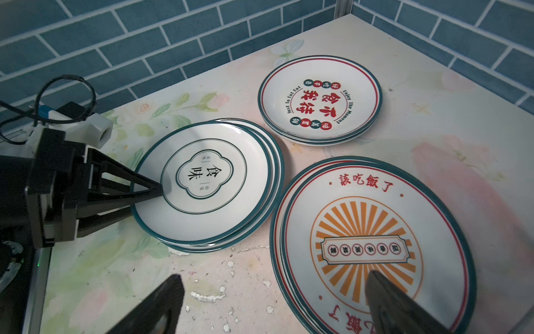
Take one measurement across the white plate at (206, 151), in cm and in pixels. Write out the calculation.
Real span ≈ 18.4 cm
Edges: (196, 244), (209, 121)
Apparent span = sqrt((209 - 196)^2 + (244 - 121)^2) = 124 px
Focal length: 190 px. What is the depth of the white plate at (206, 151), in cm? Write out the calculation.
Distance from the camera = focal length * real span / apparent span = 190 * 18.4 / 124 = 28.2 cm
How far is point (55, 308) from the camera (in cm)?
22.5
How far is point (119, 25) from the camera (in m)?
0.36
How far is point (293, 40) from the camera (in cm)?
46.2
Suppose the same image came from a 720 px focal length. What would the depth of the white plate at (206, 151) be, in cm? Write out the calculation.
Distance from the camera = focal length * real span / apparent span = 720 * 18.4 / 124 = 106.8 cm
